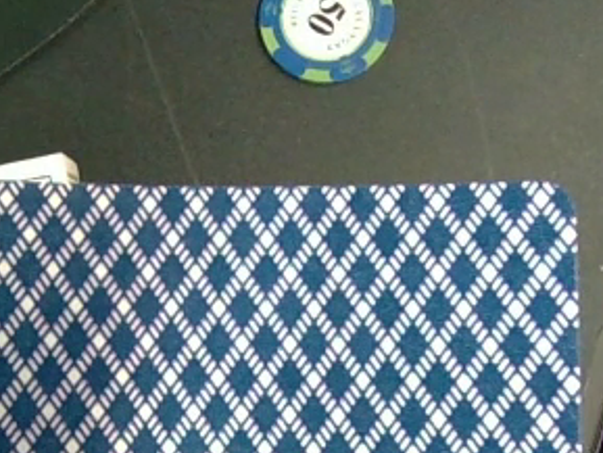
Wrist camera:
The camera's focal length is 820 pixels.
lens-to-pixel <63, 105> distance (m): 0.252
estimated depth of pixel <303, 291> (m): 0.070
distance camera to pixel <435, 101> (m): 0.254
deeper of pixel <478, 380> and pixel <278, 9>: pixel <278, 9>
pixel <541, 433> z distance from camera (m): 0.070
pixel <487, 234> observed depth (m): 0.072
